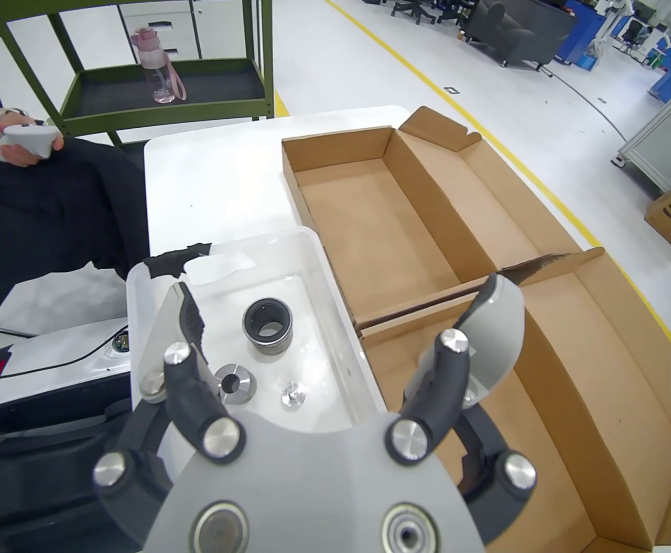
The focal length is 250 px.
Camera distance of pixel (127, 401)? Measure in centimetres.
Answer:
Roughly 53.5 centimetres from the viewpoint.
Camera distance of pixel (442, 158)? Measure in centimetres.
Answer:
Roughly 47.3 centimetres from the viewpoint.
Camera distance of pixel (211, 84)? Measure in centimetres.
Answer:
Roughly 91.9 centimetres from the viewpoint.
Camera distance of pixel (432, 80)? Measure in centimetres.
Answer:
Roughly 203.0 centimetres from the viewpoint.
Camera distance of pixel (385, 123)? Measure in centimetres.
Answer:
Roughly 57.0 centimetres from the viewpoint.
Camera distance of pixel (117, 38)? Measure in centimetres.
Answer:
Roughly 184.9 centimetres from the viewpoint.
